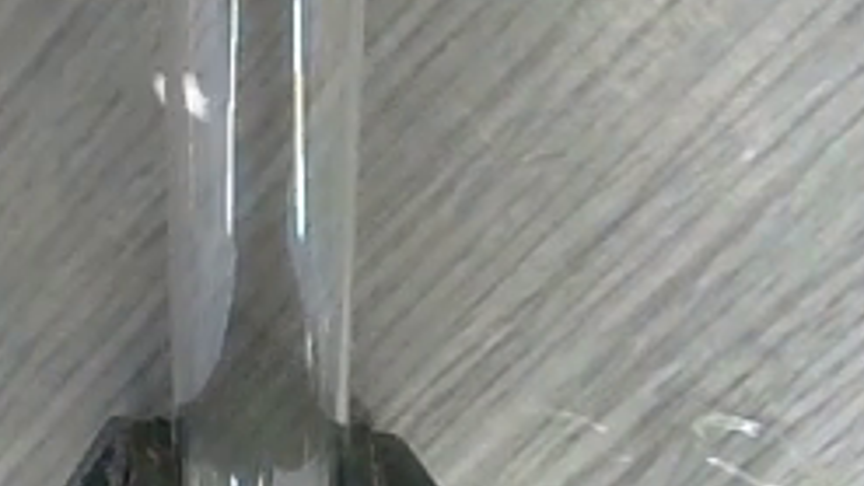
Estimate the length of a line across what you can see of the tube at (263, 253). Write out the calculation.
Physical size ≈ 1.9 cm
Opposite edges: (173, 253), (351, 253)
Apparent size = 351 - 173 = 178 px
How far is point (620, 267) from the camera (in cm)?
14.3
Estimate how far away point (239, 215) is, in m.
0.142
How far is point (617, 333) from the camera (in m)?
0.146
